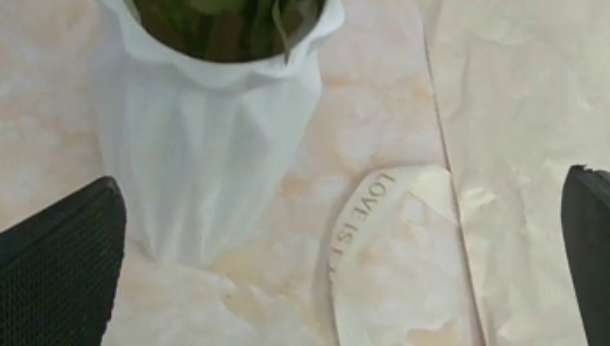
Prompt: How far does the camera sit from pixel column 381, row 65?
(A) 47.4 cm
(B) 84.0 cm
Response: (A) 47.4 cm

Prompt: How far is pixel column 33, row 298 from where the picture was taken?
(A) 11.0 cm
(B) 6.5 cm
(C) 3.8 cm
(D) 2.2 cm
Response: (A) 11.0 cm

Prompt: What is the direct line distance between pixel column 477, row 265 and pixel column 348, row 120?
(A) 11.5 cm
(B) 1.1 cm
(C) 5.2 cm
(D) 2.4 cm
Response: (A) 11.5 cm

Prompt: What's the camera's distance to pixel column 477, row 265?
(A) 24.5 cm
(B) 44.3 cm
Response: (B) 44.3 cm

